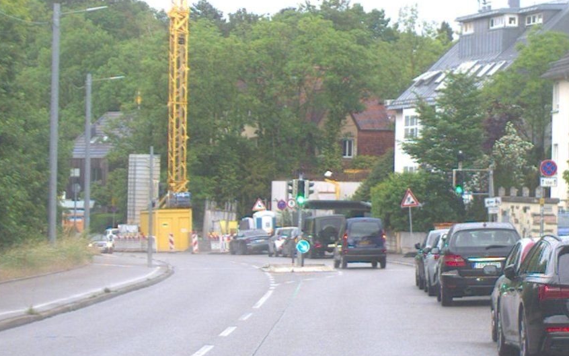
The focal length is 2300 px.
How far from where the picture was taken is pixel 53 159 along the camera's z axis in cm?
7837

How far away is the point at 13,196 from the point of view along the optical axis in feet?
206

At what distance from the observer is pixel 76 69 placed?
7908cm

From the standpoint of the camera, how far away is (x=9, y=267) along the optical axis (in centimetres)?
5683

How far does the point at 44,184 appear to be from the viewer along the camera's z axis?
2848 inches

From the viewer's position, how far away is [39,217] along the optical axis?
235ft

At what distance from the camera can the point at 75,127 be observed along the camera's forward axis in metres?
79.1

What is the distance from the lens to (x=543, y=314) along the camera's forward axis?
2469 centimetres
